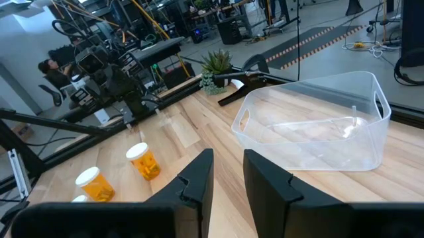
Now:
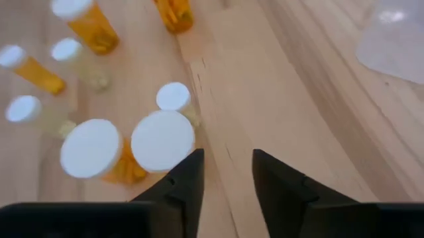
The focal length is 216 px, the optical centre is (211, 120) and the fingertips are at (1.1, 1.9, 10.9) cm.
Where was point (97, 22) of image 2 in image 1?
[101, 184]
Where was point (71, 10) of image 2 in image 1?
[85, 179]
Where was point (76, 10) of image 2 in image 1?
[88, 179]
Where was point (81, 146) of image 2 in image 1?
out of view
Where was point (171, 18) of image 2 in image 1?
[146, 171]
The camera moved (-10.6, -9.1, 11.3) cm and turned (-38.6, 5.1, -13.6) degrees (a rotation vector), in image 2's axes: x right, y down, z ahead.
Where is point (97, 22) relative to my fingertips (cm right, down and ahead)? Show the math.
Same point in image 1: (101, 184)
Lens distortion: small
With the camera's turn undone = (101, 184) rotated by (38.6, -5.1, 13.6) degrees = (70, -3)
Shift in x = 70 - 97 = -27 px
Pixels from centre = 70 - 211 = -141 px
Depth = (focal length · move right - pixels from centre · move ahead) / shift = (216 · (-10.6) - (-141) · 11.3) / (-27) = (-2289.6 - (-1593.3)) / (-27) = -696.3 / (-27) = 25.8 cm
Right of the camera ≈ -13.8 cm
Down from the camera ≈ -11.9 cm
From the fingertips = (right, down, depth) - fingertips = (-13.8, -11.9, 25.8) - (1.1, 1.9, 10.9) = (-14.9, -13.8, 14.9) cm
Would the fingertips close on that exact spot? no
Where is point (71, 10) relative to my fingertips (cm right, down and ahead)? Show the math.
Same point in image 1: (85, 179)
Lens distortion: small, but the parallax is too slight for a reliable depth
Depth by eye ≈ 21.9 cm
Right of the camera ≈ -14.5 cm
Down from the camera ≈ -11.3 cm
From the fingertips = (right, down, depth) - fingertips = (-14.5, -11.3, 21.9) - (1.1, 1.9, 10.9) = (-15.6, -13.2, 11.0) cm
Would the fingertips close on that exact spot? no
